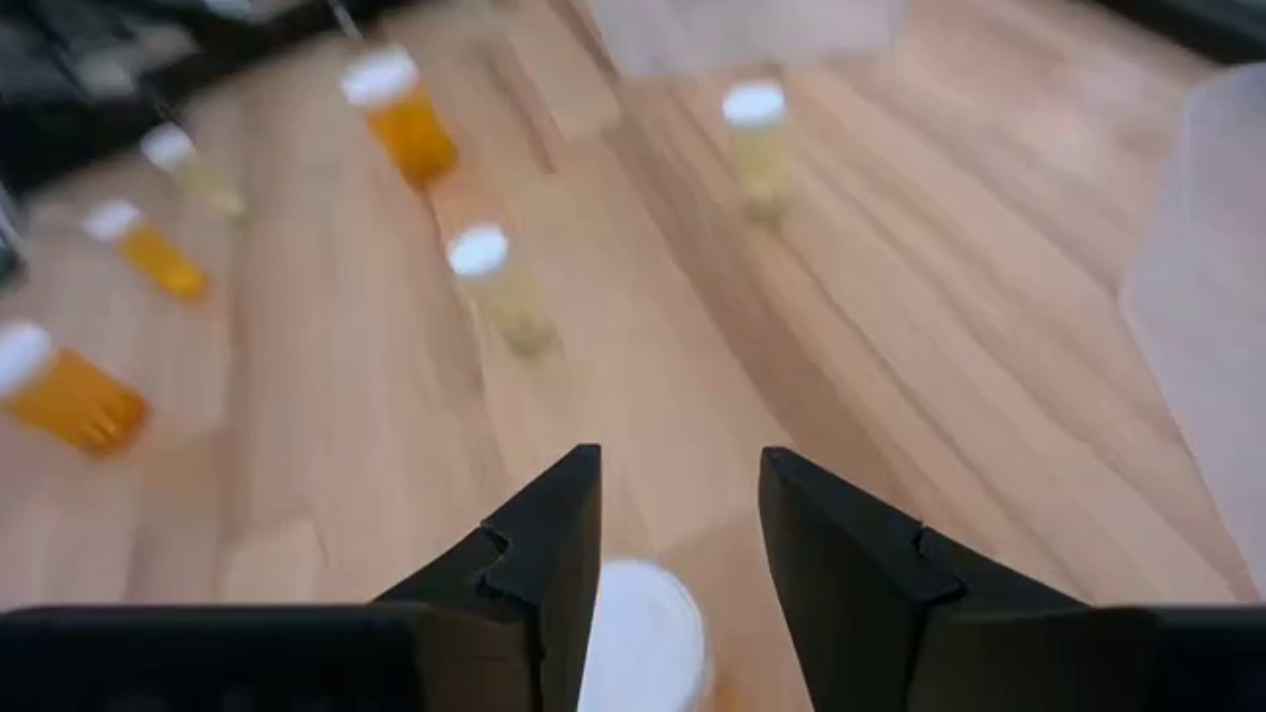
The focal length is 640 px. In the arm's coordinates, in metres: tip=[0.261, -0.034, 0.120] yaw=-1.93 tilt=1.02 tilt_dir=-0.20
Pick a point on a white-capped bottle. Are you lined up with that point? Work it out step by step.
White-capped bottle: pixel (641, 637)
Where the gripper would land if it went straight down: (758, 643)
Gap right in the image ≈ -0.023 m
Gap up in the image ≈ -0.012 m
Image right, in the arm's axes = (cos(yaw), sin(yaw)) = (cos(-1.93), sin(-1.93)) = (-0.352, -0.936)
Image up, in the arm's axes = (-sin(yaw), cos(yaw)) = (0.936, -0.352)
Move = gap right · image right + gap up · image up = -0.023 · (-0.352, -0.936) + (-0.012) · (0.936, -0.352) = (-0.003, 0.026) m
Target = tip + move = (0.261, -0.034) + (-0.003, 0.026) = (0.258, -0.008) m
Length of the move = √((-0.003)² + 0.026²) = 0.026 m
Lined up (within 0.02 m)? 0.026 ≥ 0.02, so no
